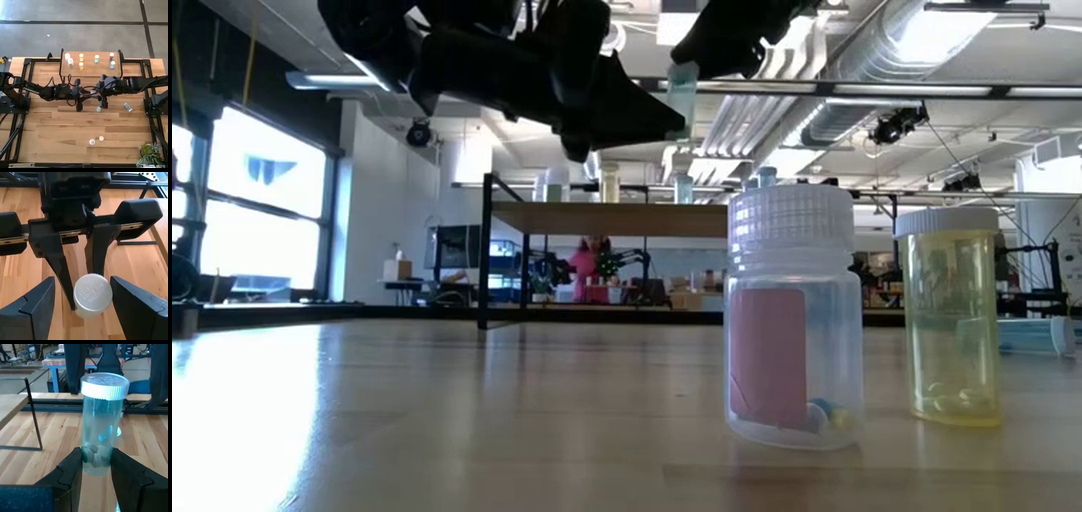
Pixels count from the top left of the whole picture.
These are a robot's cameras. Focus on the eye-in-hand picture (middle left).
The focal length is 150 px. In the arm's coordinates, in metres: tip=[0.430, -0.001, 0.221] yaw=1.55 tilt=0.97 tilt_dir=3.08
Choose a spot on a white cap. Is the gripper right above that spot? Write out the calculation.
White cap: at (92, 294)
Where the gripper would land: (85, 281)
Error right in the picture ~ 0.004 m
Error up in the picture ~ -0.009 m
Picture right, in the arm's axes = (cos(yaw), sin(yaw)) = (cos(1.55), sin(1.55)) = (0.021, 1.000)
Picture up, in the arm's axes = (-sin(yaw), cos(yaw)) = (-1.000, 0.021)
Move = error right * picture right + error up * picture up = 0.004 * (0.021, 1.000) + (-0.009) * (-1.000, 0.021) = (0.009, 0.004) m
Goal = tip + move = (0.430, -0.001) + (0.009, 0.004) = (0.439, 0.003) m
Length of the move = sqrt(0.009**2 + 0.004**2) = 0.010 m
Lined up (within 0.02 m)? 0.010 < 0.02, so yes
